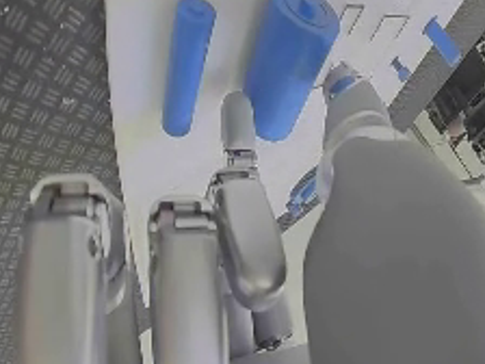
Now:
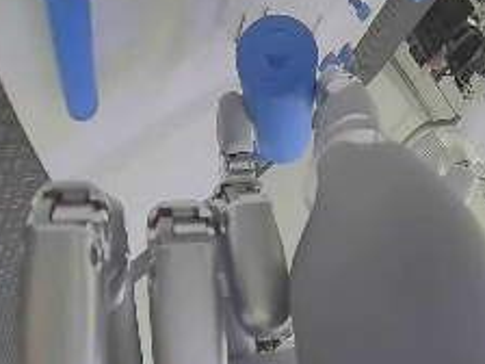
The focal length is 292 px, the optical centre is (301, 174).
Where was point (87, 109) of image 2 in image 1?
[181, 126]
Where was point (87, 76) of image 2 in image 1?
[191, 95]
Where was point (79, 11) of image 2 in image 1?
[203, 33]
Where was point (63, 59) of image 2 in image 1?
[176, 74]
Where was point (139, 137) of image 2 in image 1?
[204, 170]
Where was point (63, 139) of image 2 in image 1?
[142, 156]
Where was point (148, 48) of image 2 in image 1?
[233, 84]
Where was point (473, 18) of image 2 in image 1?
out of view
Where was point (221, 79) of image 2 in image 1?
hidden
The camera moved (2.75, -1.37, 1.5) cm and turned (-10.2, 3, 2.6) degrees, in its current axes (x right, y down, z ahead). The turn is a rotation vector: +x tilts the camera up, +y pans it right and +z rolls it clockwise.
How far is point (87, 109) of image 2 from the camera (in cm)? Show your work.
Same point in image 1: (181, 126)
Lens distortion: too large to triangulate
Estimated depth ≈ 9.9 cm
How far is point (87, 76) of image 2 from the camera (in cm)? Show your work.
Same point in image 1: (191, 95)
Lens distortion: too large to triangulate
Estimated depth ≈ 8.9 cm
